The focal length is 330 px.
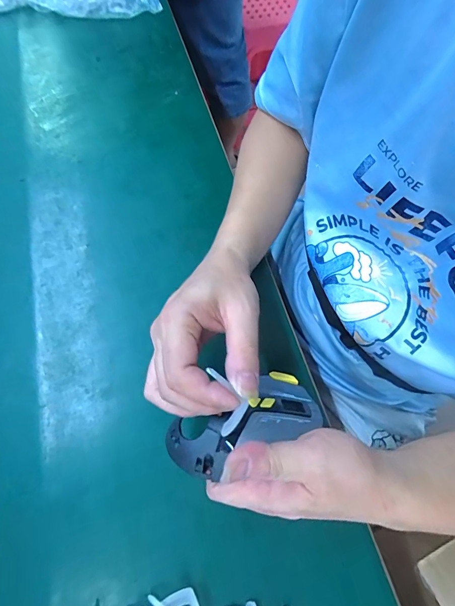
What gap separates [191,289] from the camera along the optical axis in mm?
253

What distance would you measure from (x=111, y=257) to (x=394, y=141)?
11.90 inches

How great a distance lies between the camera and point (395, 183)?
0.732 feet

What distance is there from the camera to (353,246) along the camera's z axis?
312 millimetres

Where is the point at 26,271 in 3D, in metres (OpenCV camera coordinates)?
(-0.212, -0.039, 0.359)

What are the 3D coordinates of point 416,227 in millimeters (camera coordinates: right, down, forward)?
(148, -60, 241)

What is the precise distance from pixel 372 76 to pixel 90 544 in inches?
16.47

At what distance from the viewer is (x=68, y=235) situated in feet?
1.236

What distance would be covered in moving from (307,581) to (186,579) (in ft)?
0.313

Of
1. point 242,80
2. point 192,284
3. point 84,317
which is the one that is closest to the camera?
point 192,284

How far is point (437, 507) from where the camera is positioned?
243 millimetres

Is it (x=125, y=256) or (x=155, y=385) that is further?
(x=125, y=256)

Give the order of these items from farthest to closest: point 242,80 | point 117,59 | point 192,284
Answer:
point 242,80 → point 117,59 → point 192,284

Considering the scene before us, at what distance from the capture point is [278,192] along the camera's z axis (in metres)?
0.334

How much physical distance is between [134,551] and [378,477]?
0.665 ft

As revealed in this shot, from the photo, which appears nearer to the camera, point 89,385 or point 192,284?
point 192,284

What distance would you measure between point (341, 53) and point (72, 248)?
326 mm

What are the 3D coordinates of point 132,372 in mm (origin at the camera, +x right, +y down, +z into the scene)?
(-91, 62, 337)

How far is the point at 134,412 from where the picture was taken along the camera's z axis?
0.328 m

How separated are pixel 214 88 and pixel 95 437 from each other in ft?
2.900

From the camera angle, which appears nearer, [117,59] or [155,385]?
[155,385]

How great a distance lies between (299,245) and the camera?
0.414 meters

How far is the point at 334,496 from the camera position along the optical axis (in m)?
0.227
